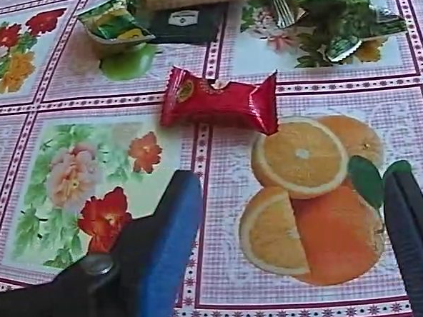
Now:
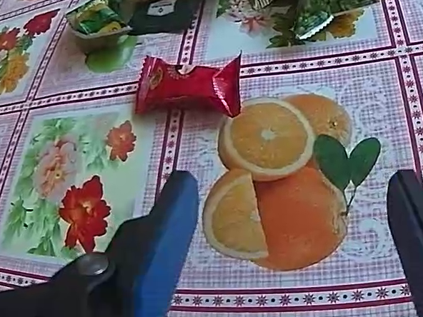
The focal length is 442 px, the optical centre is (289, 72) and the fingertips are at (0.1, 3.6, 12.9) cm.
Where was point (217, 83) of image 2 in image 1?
[253, 100]
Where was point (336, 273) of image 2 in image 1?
[375, 287]
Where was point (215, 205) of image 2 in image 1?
[252, 221]
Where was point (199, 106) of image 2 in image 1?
[231, 122]
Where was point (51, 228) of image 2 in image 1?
[69, 239]
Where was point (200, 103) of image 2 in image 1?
[233, 119]
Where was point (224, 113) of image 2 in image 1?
[259, 130]
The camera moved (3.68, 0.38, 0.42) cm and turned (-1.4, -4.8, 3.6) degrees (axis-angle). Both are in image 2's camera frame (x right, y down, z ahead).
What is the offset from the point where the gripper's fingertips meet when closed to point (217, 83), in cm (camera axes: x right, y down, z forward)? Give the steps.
In image 1: (253, 100)
Lens distortion: small
With the camera's turn undone = (253, 100) rotated by (1.4, 4.8, -3.6) degrees = (292, 90)
Disparity in x = 292 - 217 = 75 px
Pixels from centre = 292 - 289 = 3 px
Depth = (focal length * move right - pixels from centre * move ahead) / disparity = (442 * 3.68 - 3 * 0.42) / 75 = (1626.56 - 1.26) / 75 = 1625.3 / 75 = 21.7 cm
Right of the camera = (x - centre x) * depth / focal length = (217 - 289) * 21.7 / 442 = -3.5 cm
Down from the camera = (y - centre y) * depth / focal length = (83 - 72) * 21.7 / 442 = 0.5 cm
Offset = (right, down, depth) - fingertips = (-3.5, 0.5, 21.7) - (0.1, 3.6, 12.9) = (-3.6, -3.1, 8.8) cm
Would the fingertips close on that exact spot? no
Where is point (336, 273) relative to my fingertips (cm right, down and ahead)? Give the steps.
In image 1: (375, 287)
Lens distortion: too large to triangulate
Depth by eye ≈ 16.0 cm
Right of the camera ≈ 1.8 cm
Down from the camera ≈ 7.9 cm
Offset = (right, down, depth) - fingertips = (1.8, 7.9, 16.0) - (0.1, 3.6, 12.9) = (1.7, 4.3, 3.1) cm
Would the fingertips close on that exact spot? no
